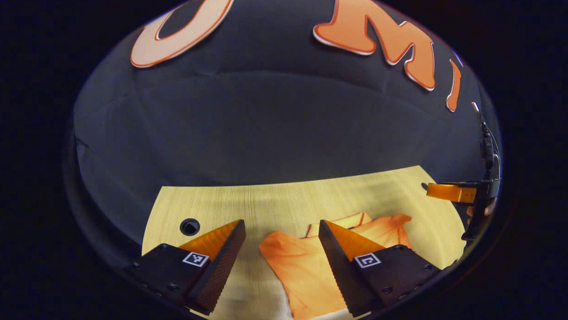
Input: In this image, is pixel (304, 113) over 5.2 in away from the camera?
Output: Yep.
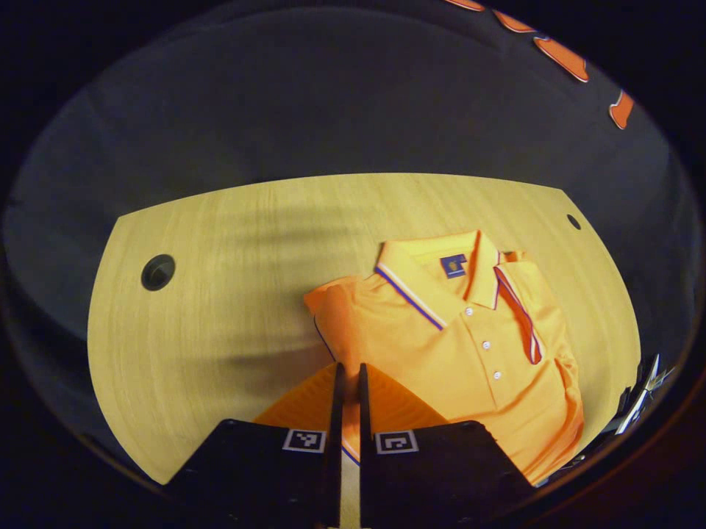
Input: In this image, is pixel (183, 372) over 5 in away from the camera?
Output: Yep.
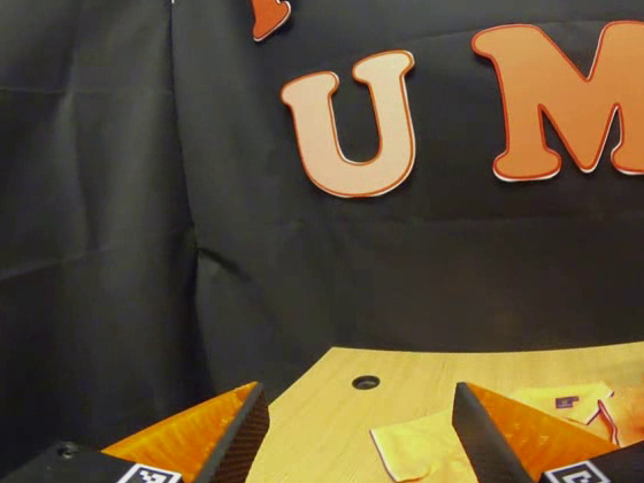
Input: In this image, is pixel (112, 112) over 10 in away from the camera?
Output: Yep.
